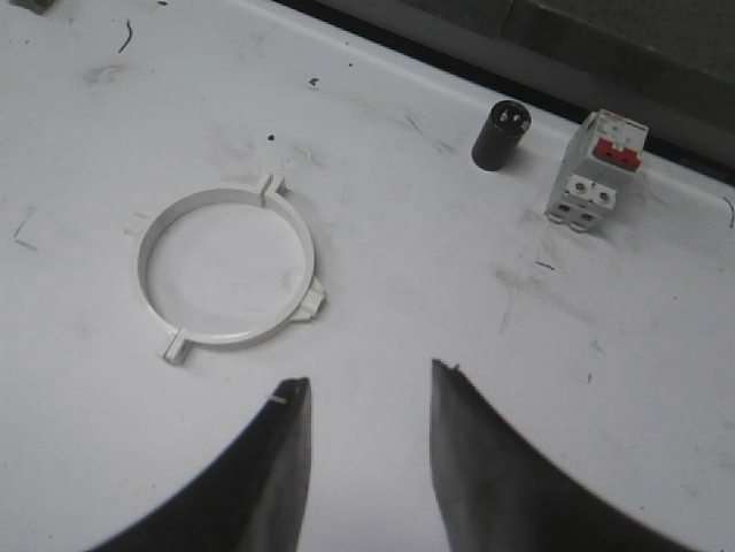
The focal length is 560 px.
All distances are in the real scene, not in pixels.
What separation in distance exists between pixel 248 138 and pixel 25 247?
0.576 ft

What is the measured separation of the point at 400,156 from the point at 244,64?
152mm

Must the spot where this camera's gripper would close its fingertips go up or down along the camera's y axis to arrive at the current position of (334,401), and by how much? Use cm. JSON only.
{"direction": "down", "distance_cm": 6.1}

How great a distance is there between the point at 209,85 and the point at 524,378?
13.10 inches

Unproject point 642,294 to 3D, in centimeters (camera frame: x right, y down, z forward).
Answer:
(20.9, 2.4, 42.8)

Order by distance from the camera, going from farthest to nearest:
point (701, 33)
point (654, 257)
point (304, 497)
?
point (654, 257), point (701, 33), point (304, 497)

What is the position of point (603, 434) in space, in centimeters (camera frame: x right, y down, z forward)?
(16.2, 11.6, 38.5)

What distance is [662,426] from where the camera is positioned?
1.283 ft

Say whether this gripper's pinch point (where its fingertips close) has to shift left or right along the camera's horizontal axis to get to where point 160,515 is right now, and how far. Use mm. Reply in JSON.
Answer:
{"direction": "left", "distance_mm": 28}

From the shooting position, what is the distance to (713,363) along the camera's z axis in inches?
16.23

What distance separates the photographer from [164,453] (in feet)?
1.17

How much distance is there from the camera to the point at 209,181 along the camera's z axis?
429 millimetres

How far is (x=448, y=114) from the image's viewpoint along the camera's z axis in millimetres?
472

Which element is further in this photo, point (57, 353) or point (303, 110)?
point (303, 110)

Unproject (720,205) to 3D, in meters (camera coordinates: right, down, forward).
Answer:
(0.290, -0.047, 0.464)

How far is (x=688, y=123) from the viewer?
44.9 centimetres

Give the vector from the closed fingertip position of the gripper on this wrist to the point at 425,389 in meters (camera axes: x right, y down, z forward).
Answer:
(0.039, 0.054, 0.270)

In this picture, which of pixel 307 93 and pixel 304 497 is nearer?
pixel 304 497

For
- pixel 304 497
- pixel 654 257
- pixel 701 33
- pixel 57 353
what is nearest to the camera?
pixel 304 497

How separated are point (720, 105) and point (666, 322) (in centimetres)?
15.9

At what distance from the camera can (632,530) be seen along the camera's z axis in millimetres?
63

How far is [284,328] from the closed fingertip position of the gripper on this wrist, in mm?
284

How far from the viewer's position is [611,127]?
1.296 feet

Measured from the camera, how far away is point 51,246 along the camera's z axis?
398mm

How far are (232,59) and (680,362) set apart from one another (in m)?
0.42

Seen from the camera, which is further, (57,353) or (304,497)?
(57,353)

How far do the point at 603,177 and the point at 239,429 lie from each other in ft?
0.99
